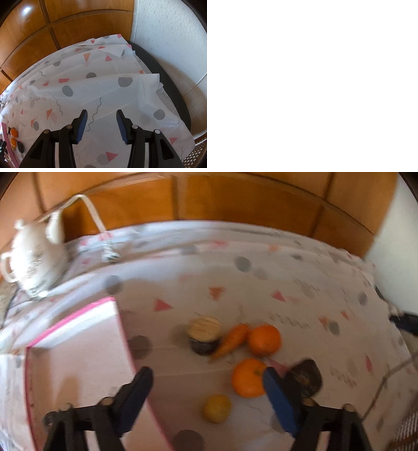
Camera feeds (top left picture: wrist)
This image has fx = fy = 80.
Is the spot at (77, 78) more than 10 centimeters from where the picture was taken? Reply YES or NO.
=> YES
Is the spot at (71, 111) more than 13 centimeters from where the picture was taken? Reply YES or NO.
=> YES
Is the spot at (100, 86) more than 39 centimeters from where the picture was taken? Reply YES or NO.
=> NO
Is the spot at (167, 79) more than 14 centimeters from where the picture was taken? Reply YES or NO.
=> YES
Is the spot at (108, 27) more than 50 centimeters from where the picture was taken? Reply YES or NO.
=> NO
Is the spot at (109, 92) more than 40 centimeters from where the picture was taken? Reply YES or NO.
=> NO
